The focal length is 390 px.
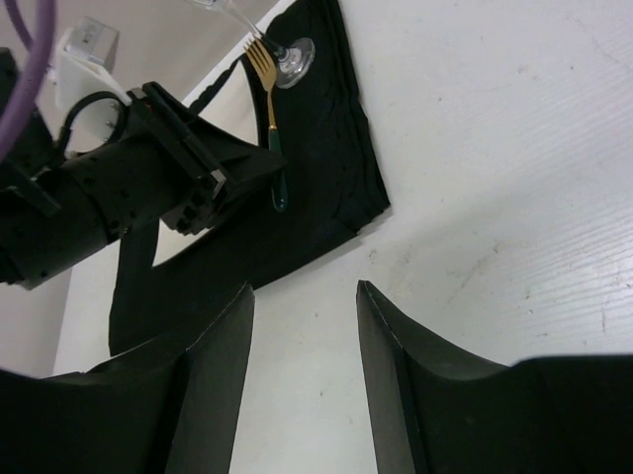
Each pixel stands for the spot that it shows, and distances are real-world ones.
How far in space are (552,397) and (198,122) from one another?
0.294 m

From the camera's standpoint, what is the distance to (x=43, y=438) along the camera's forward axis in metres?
0.043

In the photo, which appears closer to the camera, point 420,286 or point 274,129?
point 420,286

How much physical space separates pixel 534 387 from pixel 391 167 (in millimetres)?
304

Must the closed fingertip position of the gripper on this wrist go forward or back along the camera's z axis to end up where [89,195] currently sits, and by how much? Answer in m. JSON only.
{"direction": "forward", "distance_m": 0.070}

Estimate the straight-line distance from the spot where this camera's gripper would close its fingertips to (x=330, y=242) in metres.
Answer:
0.186

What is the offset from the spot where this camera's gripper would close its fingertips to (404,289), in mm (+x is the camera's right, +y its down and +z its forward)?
(68, 17, 136)

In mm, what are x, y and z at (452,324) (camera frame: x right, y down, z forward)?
(88, 55, 255)

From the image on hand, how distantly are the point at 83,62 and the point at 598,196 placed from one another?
1.066 ft

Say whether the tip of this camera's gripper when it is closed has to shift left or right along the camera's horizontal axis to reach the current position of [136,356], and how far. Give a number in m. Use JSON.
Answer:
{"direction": "left", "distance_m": 0.033}

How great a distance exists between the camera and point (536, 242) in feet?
0.771

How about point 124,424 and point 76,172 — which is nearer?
point 124,424

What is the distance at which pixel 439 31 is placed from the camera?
1.087 ft

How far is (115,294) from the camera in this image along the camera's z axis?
57.4 centimetres

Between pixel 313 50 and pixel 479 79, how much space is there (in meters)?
0.212

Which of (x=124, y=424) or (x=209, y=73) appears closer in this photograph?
(x=124, y=424)

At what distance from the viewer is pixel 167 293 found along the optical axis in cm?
49.0

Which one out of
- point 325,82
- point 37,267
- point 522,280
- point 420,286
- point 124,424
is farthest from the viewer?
point 325,82

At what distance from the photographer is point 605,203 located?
217 millimetres

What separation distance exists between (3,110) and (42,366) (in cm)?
79.8

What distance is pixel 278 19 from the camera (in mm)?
507

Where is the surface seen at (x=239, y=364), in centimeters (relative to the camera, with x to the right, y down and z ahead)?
(-2.5, 4.0, 12.4)

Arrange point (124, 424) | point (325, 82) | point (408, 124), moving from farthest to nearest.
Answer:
point (325, 82) > point (408, 124) > point (124, 424)

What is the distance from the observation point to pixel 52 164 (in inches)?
8.38

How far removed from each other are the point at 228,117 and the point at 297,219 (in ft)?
0.714

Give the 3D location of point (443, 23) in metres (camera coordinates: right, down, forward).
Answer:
(0.107, -0.186, 0.331)

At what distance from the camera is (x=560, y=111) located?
0.811 feet
